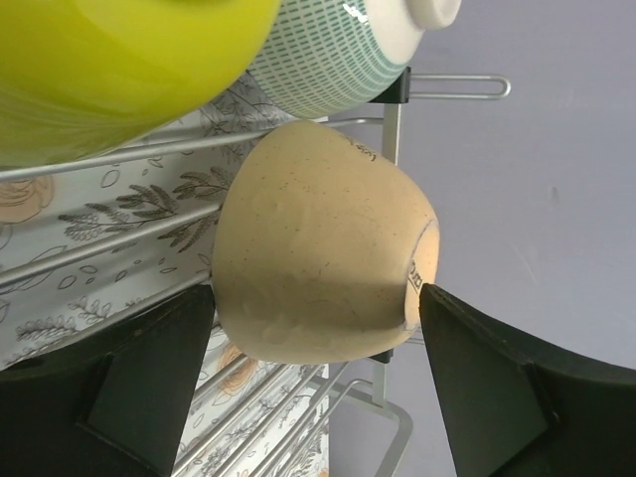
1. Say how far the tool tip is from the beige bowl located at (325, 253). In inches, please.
The beige bowl located at (325, 253) is 0.9 inches away.
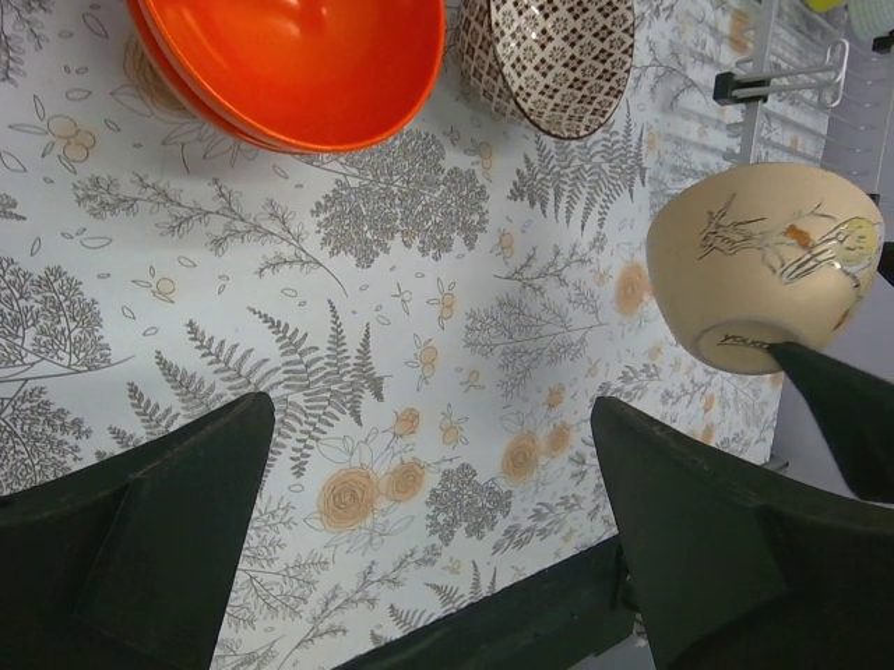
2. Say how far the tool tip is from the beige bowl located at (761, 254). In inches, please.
The beige bowl located at (761, 254) is 7.2 inches away.
